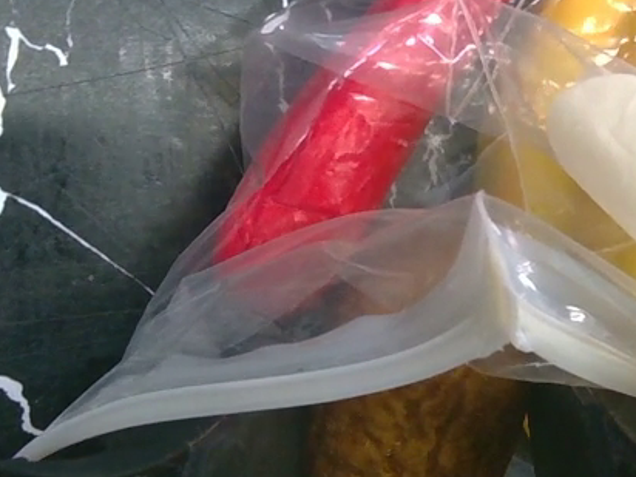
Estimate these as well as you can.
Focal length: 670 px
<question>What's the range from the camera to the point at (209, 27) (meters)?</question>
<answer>About 0.138 meters.</answer>
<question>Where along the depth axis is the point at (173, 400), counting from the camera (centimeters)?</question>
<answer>About 9.4 centimeters.</answer>
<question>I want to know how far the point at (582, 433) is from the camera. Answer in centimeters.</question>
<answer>About 8.2 centimeters.</answer>
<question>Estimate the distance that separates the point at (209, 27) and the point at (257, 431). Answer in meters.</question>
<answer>About 0.083 meters.</answer>
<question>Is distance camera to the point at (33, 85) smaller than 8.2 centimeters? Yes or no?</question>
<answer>No.</answer>
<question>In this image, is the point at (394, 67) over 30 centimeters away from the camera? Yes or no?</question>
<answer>No.</answer>
